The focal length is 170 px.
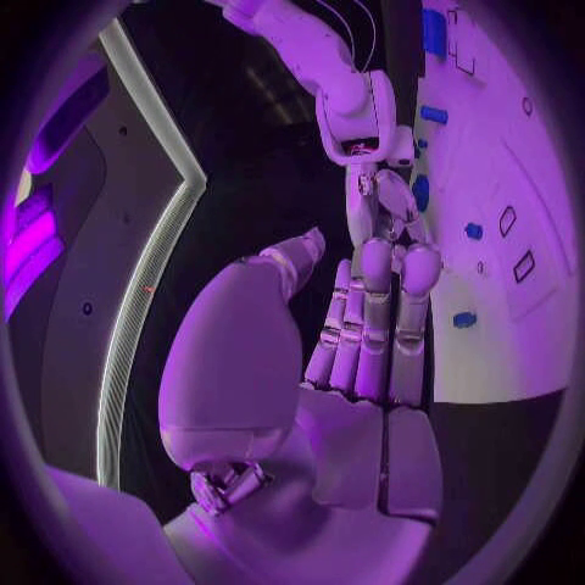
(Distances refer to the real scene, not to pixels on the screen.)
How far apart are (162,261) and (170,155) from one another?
566 mm

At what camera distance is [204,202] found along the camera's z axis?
1.011 m

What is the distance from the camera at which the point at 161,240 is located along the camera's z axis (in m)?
0.845

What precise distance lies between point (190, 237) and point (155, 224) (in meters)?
0.263

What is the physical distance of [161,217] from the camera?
834 mm

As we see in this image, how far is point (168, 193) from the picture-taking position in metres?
0.833

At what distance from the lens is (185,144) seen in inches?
31.03

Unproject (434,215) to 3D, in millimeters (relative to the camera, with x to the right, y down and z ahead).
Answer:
(229, -105, 200)

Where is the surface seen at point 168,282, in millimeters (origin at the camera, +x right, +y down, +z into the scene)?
(-790, -64, 859)

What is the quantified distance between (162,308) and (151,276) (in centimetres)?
19.7

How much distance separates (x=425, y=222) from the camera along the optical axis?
0.237 metres

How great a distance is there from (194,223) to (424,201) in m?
1.204

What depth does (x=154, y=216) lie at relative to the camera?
31.07 inches

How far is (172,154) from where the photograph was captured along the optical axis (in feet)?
2.454

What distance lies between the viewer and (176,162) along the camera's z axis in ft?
2.606

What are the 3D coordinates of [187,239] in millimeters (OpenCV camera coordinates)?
(-709, -292, 931)

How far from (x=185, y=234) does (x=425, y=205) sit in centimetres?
122.8
